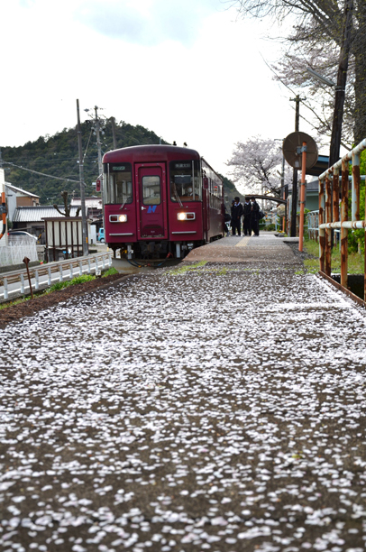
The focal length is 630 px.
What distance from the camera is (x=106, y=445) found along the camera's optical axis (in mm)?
2502

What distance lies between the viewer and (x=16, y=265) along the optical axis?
1194 inches

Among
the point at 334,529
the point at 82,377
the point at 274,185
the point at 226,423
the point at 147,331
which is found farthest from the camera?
the point at 274,185

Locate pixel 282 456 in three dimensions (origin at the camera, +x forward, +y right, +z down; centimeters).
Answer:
(234, 37, 67)

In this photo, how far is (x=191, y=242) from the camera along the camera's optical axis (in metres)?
17.6

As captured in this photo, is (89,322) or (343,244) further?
(343,244)

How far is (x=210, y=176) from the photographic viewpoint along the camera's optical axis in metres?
21.0

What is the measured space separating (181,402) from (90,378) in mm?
722

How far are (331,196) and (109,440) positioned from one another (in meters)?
6.82

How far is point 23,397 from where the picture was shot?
10.5 feet

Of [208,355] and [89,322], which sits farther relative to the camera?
[89,322]

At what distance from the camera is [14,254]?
1297 inches

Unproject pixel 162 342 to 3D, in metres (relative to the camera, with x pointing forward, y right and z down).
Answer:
(4.58, -0.15, 0.48)

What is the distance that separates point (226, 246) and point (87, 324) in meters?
11.1

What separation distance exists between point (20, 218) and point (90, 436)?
78.4m

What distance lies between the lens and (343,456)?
2324mm

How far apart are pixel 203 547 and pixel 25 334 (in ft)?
11.9

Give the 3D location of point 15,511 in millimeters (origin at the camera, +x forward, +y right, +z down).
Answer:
(1945, -515, 725)

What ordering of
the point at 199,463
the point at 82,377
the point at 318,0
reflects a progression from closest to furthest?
the point at 199,463 → the point at 82,377 → the point at 318,0

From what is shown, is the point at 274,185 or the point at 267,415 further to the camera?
the point at 274,185

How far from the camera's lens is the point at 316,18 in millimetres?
16422

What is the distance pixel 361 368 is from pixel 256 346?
873mm

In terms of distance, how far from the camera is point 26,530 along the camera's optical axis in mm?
1828
